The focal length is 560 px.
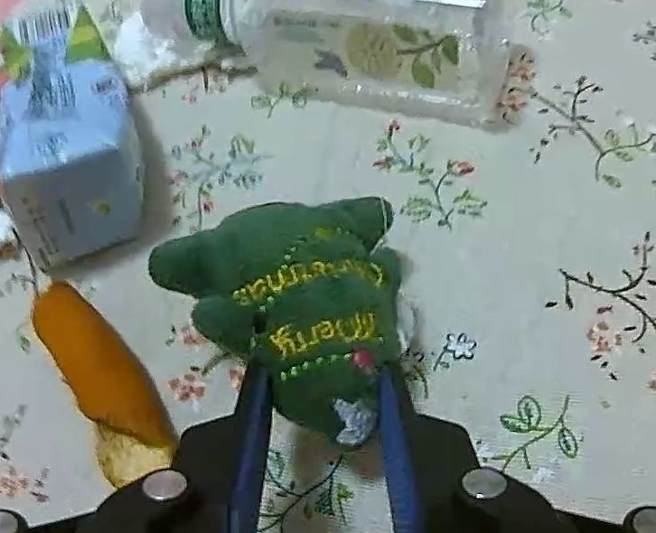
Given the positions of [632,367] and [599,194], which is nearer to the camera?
[632,367]

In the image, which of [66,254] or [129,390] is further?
[66,254]

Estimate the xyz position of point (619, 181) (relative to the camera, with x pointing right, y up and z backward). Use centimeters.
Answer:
(10.1, 2.9, -17.2)

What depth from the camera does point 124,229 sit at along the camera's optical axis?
186 millimetres

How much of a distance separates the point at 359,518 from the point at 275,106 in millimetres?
161

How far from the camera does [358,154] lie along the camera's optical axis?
19.9 centimetres

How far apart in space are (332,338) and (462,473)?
42 millimetres

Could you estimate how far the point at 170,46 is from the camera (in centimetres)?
23.6

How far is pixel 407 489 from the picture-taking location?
0.078 meters

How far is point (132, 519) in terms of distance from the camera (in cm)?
6.7

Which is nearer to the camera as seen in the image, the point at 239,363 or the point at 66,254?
the point at 239,363

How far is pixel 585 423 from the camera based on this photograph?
0.132 m

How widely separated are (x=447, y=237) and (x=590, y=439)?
0.076m

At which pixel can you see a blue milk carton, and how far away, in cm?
(72, 145), 15.9 cm

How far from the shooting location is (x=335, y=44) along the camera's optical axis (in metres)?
0.192

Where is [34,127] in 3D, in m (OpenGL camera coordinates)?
(-0.098, 0.046, -0.164)

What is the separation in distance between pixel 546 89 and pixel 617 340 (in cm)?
10.9

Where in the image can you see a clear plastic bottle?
(361, 28)

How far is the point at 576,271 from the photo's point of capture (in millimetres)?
157
